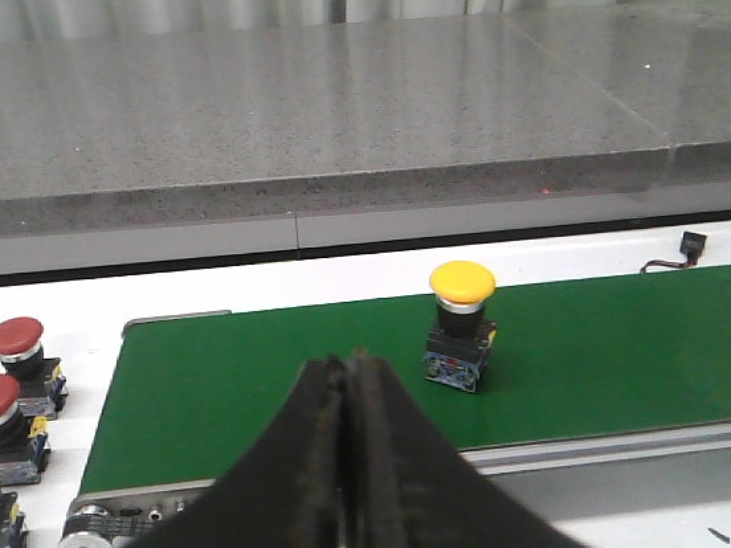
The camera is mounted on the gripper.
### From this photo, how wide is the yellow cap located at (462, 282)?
Something like 37 mm.

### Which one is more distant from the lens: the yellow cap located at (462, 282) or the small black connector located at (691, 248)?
The small black connector is deeper.

